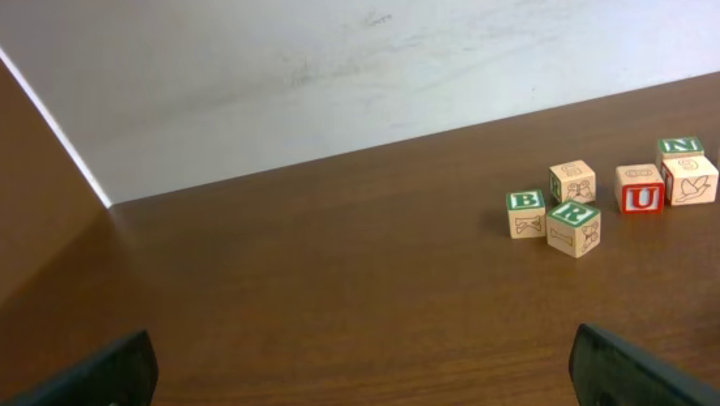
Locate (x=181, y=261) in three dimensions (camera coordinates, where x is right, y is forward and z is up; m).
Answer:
(-0.211, 0.506, -0.070)

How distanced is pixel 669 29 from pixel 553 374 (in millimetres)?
490

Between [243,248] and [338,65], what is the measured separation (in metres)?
0.273

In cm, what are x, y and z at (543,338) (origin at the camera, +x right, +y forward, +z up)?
(12.4, 28.4, -9.2)

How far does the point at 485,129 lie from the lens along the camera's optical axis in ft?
1.905

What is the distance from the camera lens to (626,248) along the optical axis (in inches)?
13.04

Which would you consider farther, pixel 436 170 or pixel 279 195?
pixel 279 195

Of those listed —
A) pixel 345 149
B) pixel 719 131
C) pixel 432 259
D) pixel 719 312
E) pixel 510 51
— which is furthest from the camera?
pixel 345 149

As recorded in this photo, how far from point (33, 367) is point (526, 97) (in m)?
0.645

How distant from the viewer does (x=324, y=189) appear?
1.838 ft

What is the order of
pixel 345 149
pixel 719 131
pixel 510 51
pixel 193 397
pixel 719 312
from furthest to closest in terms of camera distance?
1. pixel 345 149
2. pixel 510 51
3. pixel 719 131
4. pixel 193 397
5. pixel 719 312

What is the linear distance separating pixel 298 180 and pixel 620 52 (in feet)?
1.510

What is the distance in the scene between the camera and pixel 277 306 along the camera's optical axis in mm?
389

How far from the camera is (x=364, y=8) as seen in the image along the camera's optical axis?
0.531 m

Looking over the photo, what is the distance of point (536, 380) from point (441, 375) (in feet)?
0.196

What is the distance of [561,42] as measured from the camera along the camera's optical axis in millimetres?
535

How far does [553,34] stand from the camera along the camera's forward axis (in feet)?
1.738

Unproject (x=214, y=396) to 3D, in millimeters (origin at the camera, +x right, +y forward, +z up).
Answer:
(-110, 321, -146)

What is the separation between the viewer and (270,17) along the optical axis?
0.546 m

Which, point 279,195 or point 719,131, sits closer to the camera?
point 719,131

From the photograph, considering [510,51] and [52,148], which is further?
[52,148]

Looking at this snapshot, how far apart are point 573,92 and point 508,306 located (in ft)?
1.264

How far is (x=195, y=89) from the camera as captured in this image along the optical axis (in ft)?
1.987
